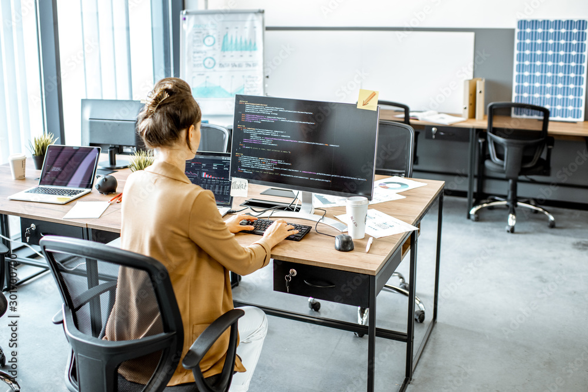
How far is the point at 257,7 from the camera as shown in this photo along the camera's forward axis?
213 inches

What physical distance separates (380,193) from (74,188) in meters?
1.47

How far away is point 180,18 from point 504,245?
3506 mm

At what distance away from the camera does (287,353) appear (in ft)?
8.50

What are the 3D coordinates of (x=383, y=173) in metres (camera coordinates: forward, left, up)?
(3.13, -0.51, 0.13)

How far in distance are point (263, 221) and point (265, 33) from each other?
12.0 feet

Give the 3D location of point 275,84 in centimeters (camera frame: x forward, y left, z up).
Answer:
(554, 19, 113)

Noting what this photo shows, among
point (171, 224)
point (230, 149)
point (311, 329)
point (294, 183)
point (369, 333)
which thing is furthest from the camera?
point (230, 149)

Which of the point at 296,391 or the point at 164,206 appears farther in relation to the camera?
the point at 296,391

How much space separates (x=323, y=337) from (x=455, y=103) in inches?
118

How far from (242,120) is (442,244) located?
218 centimetres

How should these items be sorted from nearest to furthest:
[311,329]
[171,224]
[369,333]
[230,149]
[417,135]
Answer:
[171,224] → [369,333] → [311,329] → [230,149] → [417,135]

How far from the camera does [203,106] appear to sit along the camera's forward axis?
5.06 meters

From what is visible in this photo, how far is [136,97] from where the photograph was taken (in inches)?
188

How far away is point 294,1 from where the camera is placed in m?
5.25

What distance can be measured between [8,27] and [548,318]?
142 inches

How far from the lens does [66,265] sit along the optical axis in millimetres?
1436

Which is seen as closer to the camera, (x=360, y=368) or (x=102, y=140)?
(x=360, y=368)

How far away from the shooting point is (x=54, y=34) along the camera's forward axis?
3.72 metres

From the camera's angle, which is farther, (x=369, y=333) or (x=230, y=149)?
(x=230, y=149)

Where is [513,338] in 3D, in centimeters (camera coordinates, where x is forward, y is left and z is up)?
(269, -108, -70)

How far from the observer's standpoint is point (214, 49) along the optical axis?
16.2 ft

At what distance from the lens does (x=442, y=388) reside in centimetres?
232
